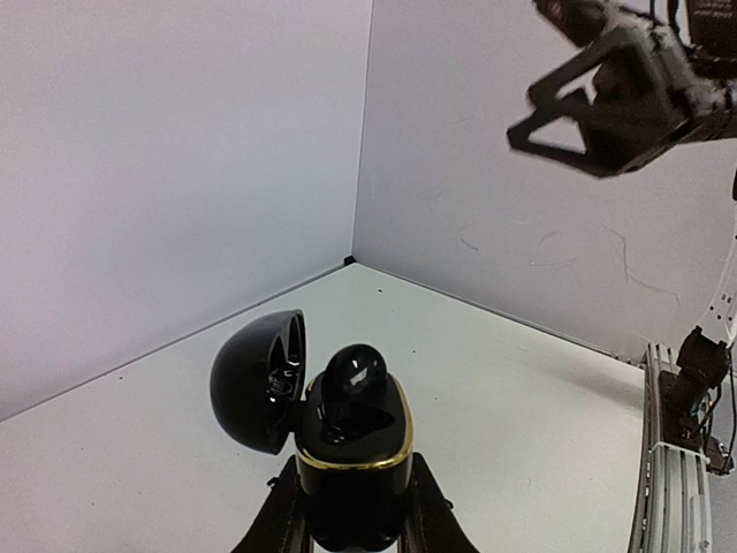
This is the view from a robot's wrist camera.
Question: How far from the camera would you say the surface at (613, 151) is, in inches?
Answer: The distance from the camera to the surface at (613, 151) is 6.9 in.

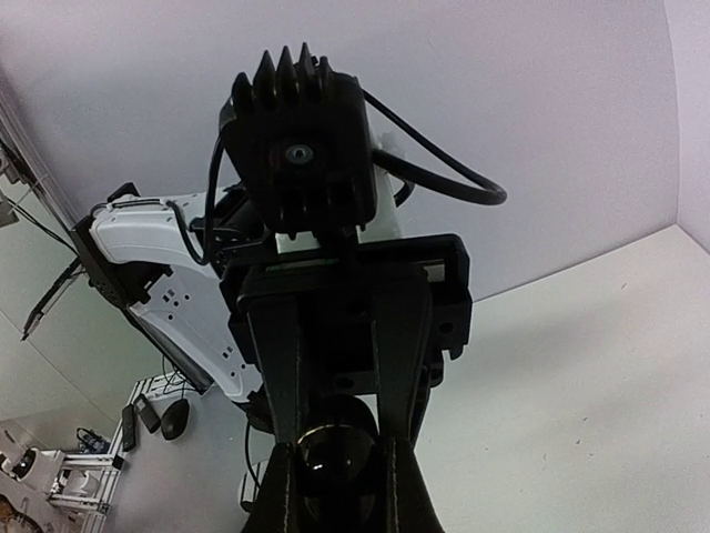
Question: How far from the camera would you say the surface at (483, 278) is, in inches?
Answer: The distance from the camera to the surface at (483, 278) is 25.0 in.

